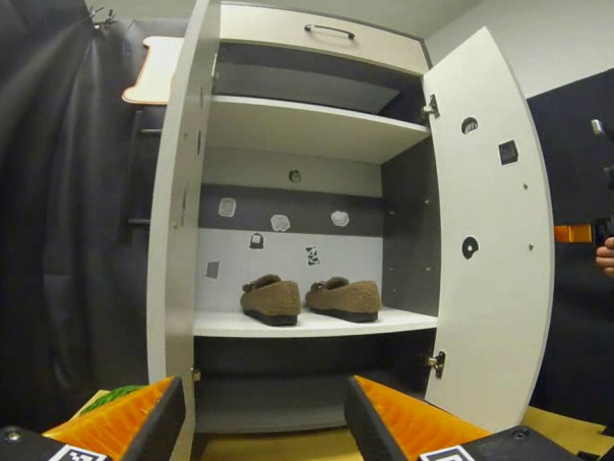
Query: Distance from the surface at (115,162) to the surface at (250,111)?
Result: 434mm
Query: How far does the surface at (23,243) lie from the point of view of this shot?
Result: 527mm
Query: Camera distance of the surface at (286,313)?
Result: 534mm
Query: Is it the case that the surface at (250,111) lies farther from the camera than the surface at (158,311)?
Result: yes
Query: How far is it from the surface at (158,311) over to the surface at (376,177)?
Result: 816mm
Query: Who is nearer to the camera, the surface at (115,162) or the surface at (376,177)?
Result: the surface at (115,162)
